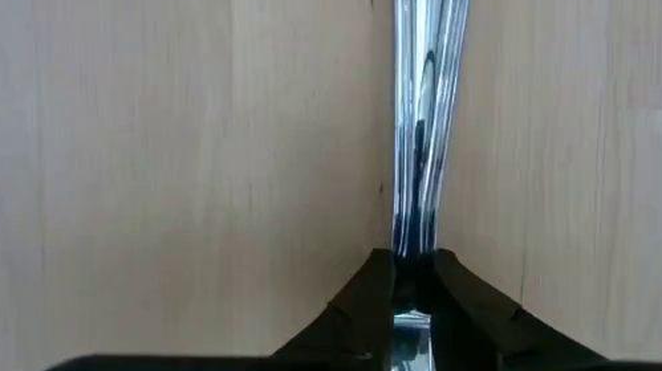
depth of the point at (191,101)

97 millimeters.

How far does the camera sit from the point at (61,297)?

102 millimeters.

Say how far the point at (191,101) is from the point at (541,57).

79 millimeters.

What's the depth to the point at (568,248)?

99 millimeters.

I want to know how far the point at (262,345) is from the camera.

102 millimeters.

